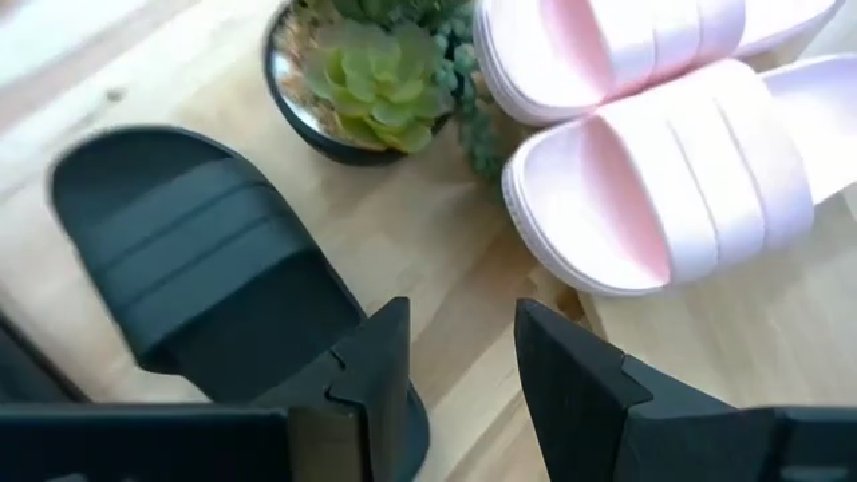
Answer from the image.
Suppose you drive the end effector forward by 48 millimetres. Would you still come up short of the black slide at pixel (168, 196)?
yes

How far sideways must you move the gripper to be aligned with the black slide at pixel (168, 196) (mm)? No need to be exact. Reply in plain English.
Best guess: 135 millimetres to the left.

gripper axis vs the pink strap at pixel (630, 115): inside 50 millimetres?
no

Should the jaws be shifted right to match up with the small succulent pot at pixel (340, 125)?
no

How much further along its pointing direction must the tool tip go to reach the level of the pink strap at pixel (630, 115) (mm)? No need to be exact. Reply in plain English.
Looks like 126 millimetres.

